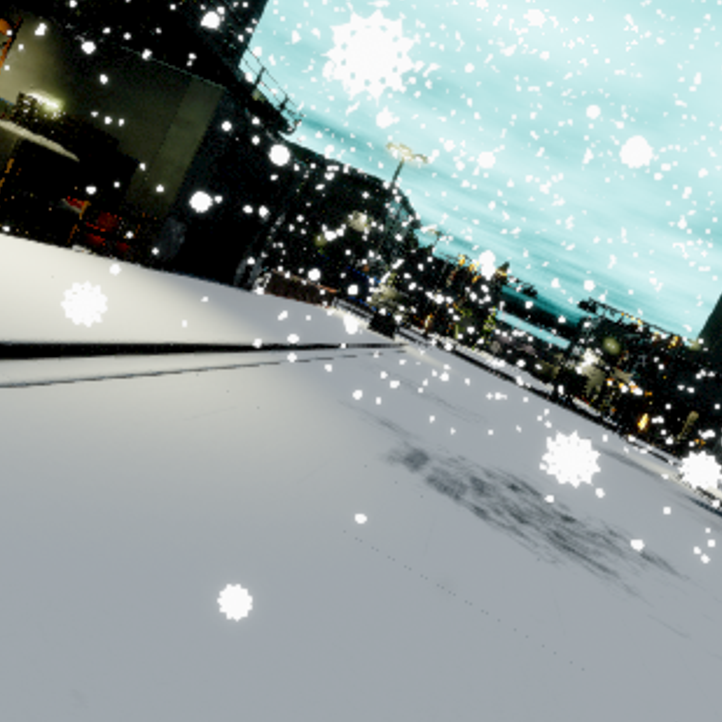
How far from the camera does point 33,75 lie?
18.7m

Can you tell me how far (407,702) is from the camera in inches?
187

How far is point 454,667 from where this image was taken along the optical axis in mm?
5582

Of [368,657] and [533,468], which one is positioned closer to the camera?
[368,657]

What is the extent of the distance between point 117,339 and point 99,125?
1207 cm

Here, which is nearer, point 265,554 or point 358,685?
point 358,685

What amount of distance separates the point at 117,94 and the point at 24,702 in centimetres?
1815

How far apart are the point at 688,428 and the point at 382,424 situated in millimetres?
62401

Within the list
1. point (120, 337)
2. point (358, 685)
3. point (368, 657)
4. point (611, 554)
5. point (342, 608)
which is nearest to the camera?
point (358, 685)

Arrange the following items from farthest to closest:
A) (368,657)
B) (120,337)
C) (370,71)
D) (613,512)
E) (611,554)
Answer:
(613,512) > (611,554) > (120,337) > (368,657) > (370,71)

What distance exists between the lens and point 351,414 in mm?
13463

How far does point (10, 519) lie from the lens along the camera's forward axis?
4281mm

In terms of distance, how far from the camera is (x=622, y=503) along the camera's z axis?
64.9 feet

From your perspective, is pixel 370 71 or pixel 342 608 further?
pixel 342 608

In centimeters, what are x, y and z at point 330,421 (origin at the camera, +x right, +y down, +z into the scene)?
(-53, 89, 1190)

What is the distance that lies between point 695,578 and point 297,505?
31.5 feet

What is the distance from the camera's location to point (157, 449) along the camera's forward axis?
21.9 ft

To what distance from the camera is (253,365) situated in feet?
44.0

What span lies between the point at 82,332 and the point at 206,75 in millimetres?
27934

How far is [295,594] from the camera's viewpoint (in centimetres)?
534

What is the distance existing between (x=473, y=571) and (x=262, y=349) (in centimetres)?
806

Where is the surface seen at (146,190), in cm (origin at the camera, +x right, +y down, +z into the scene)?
(-548, -436, 1807)

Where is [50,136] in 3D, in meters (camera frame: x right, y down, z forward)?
(-7.33, -5.30, 16.34)
